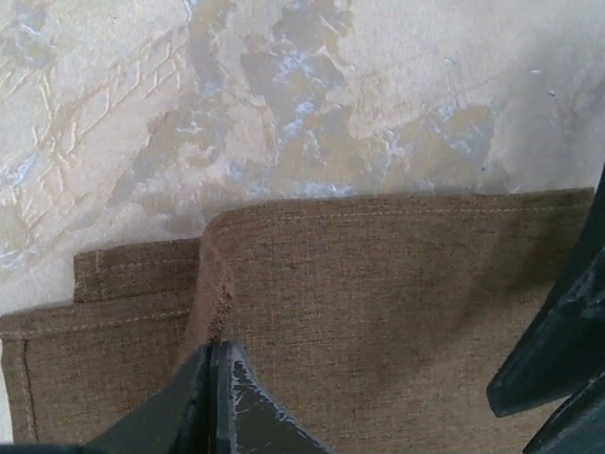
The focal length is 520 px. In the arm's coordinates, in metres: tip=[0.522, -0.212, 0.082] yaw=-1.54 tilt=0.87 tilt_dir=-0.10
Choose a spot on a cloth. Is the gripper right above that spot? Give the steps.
Cloth: at (376, 291)
Spot straight below the gripper: (210, 341)
Offset right in the picture ~ 0.074 m
Offset up in the picture ~ 0.016 m
Picture right, in the arm's axes = (cos(yaw), sin(yaw)) = (cos(-1.54), sin(-1.54)) = (0.031, -1.000)
Picture up, in the arm's axes = (-sin(yaw), cos(yaw)) = (1.000, 0.031)
Move = offset right * picture right + offset up * picture up = 0.074 * (0.031, -1.000) + 0.016 * (1.000, 0.031) = (0.018, -0.074) m
Target = tip + move = (0.522, -0.212) + (0.018, -0.074) = (0.540, -0.286) m
Length of the move = sqrt(0.018**2 + (-0.074)**2) = 0.076 m
Lined up (within 0.02 m)? 0.076 >= 0.02, so no
